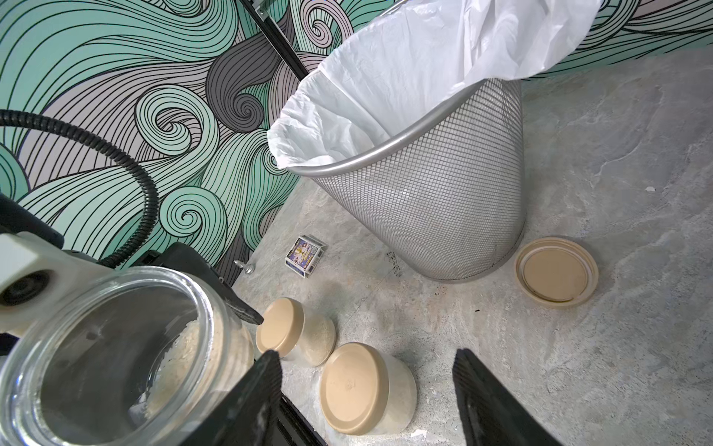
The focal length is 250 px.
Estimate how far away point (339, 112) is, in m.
0.367
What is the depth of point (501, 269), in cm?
36.2
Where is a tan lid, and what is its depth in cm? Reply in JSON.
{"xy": [355, 377], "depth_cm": 27.5}
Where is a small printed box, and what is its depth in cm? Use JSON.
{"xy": [305, 253], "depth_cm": 59.8}
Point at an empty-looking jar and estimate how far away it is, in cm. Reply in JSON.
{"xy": [295, 332], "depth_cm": 37.4}
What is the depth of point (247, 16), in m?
0.723
